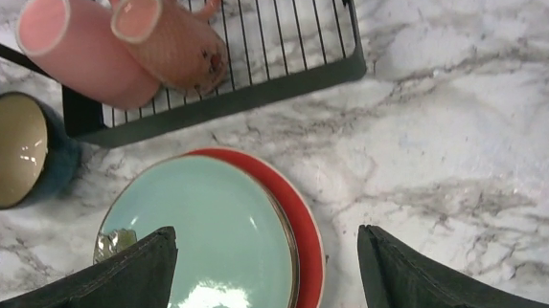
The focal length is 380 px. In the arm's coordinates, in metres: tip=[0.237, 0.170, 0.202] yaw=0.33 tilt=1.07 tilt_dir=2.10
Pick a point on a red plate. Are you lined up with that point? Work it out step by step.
Red plate: at (309, 242)
Going straight down, the gripper lands at: (351, 243)
Error right in the picture ≈ -0.028 m
Error up in the picture ≈ 0.000 m
Picture right, in the arm's axes = (cos(yaw), sin(yaw)) = (cos(0.33), sin(0.33)) = (0.946, 0.324)
Picture up, in the arm's axes = (-sin(yaw), cos(yaw)) = (-0.324, 0.946)
Move = error right × picture right + error up × picture up = -0.028 × (0.946, 0.324) + 0.000 × (-0.324, 0.946) = (-0.026, -0.009) m
Target = tip + move = (0.237, 0.170) + (-0.026, -0.009) = (0.211, 0.161) m
Length of the move = √((-0.026)² + (-0.009)²) = 0.028 m
Lined up (within 0.02 m)? 0.028 ≥ 0.02, so no
